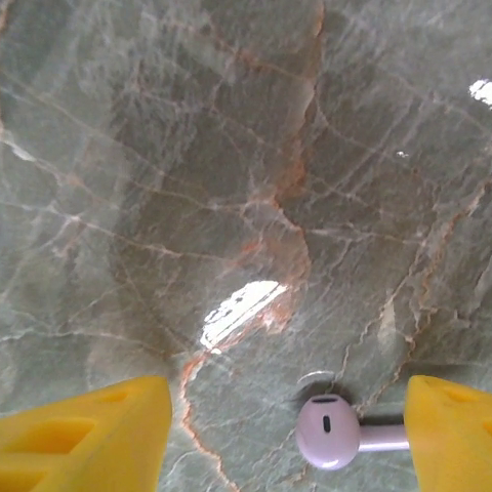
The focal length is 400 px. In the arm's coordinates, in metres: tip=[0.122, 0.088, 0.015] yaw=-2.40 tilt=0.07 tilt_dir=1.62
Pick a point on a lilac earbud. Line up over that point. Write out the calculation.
Lilac earbud: pixel (330, 436)
Where the gripper would land: (288, 378)
Gap right in the image ≈ 0.010 m
Gap up in the image ≈ -0.012 m
Image right, in the arm's axes = (cos(yaw), sin(yaw)) = (cos(-2.40), sin(-2.40)) = (-0.737, -0.675)
Image up, in the arm's axes = (-sin(yaw), cos(yaw)) = (0.675, -0.737)
Move = gap right × image right + gap up × image up = 0.010 × (-0.737, -0.675) + (-0.012) × (0.675, -0.737) = (-0.015, 0.002) m
Target = tip + move = (0.122, 0.088) + (-0.015, 0.002) = (0.107, 0.090) m
Distance to move = √((-0.015)² + 0.002²) = 0.015 m
Lined up already (within 0.02 m)? 0.015 < 0.02, so yes
